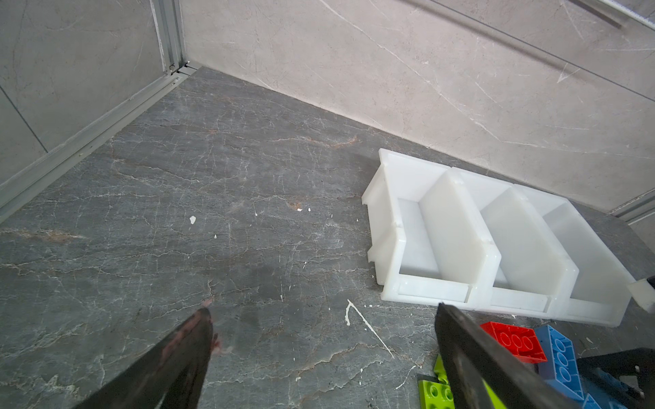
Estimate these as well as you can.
L/R of the blue rectangular plastic brick seen at x=558, y=371 w.r.t. gripper: right
the blue rectangular plastic brick seen at x=558, y=371 axial distance ahead of gripper: 9 cm
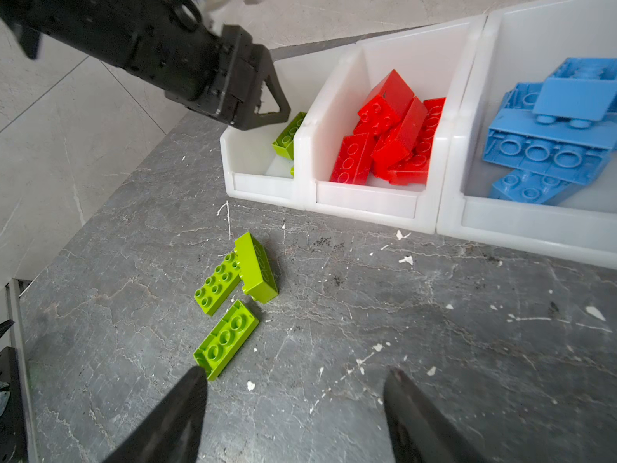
L/R of the lime green brick seen at x=259, y=283 w.r.t. gripper: left
the lime green brick seen at x=259, y=283 axial distance ahead of gripper: 13 cm
